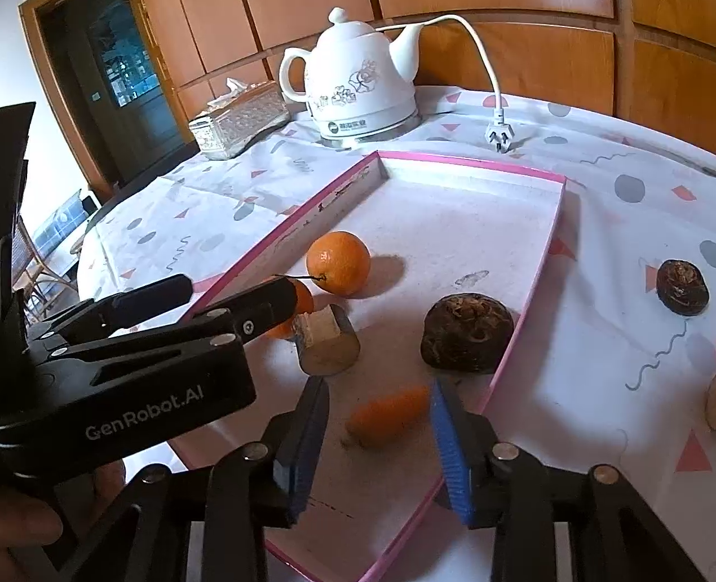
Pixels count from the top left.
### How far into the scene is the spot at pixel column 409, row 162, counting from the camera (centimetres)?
The camera's distance to the spot at pixel column 409, row 162 comes out to 31.1 centimetres.

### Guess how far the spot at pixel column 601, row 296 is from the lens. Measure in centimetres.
The camera sees the spot at pixel column 601, row 296 at a depth of 18.0 centimetres.

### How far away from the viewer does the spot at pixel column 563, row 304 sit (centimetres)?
The spot at pixel column 563, row 304 appears at a camera distance of 18.3 centimetres.

